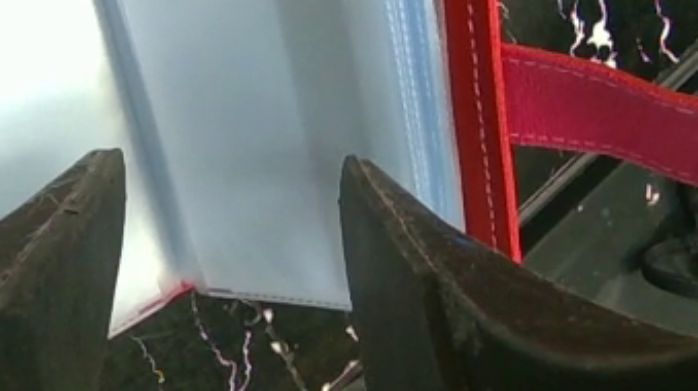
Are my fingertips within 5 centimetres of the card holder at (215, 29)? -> yes
